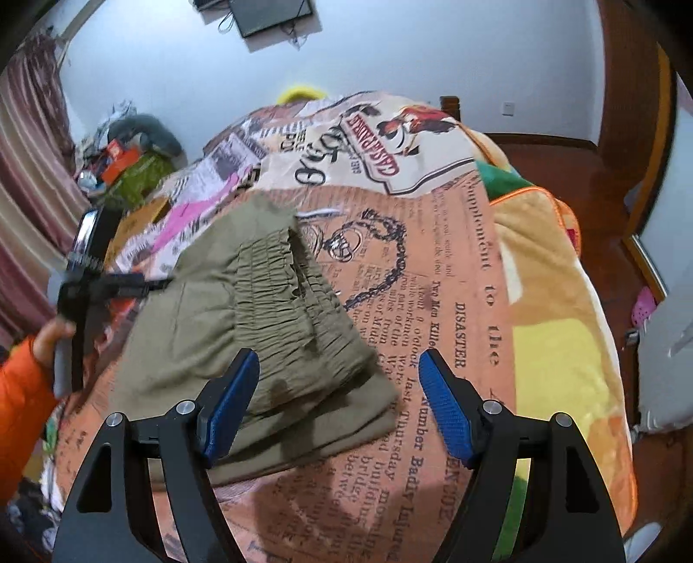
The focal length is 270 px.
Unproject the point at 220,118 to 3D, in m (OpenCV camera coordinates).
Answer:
(-0.733, -1.049, 1.294)

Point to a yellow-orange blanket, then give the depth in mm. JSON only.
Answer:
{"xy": [558, 328], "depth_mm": 184}

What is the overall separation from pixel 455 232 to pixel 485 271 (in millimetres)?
69

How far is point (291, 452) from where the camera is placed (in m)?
0.134

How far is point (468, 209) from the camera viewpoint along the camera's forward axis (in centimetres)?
29.1

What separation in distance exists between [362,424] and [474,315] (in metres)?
0.133

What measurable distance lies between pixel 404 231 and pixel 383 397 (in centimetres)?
19.8

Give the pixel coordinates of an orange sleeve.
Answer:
[26, 385]

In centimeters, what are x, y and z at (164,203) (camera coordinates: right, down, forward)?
(-61.8, -29.8, 76.8)

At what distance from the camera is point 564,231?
23.7 cm

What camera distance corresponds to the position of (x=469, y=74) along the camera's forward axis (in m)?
1.028

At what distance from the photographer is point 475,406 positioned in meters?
0.072

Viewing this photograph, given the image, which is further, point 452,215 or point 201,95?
point 201,95

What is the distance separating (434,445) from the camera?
5.57 inches

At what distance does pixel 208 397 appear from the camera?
76mm

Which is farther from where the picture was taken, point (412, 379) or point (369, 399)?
point (412, 379)

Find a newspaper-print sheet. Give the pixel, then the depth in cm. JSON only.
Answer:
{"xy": [433, 269], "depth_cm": 25.5}

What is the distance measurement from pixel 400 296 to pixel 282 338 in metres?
0.113

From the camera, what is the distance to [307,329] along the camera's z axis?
0.169 m

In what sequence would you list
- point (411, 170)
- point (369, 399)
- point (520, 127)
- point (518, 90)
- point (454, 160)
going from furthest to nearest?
point (520, 127)
point (518, 90)
point (411, 170)
point (454, 160)
point (369, 399)
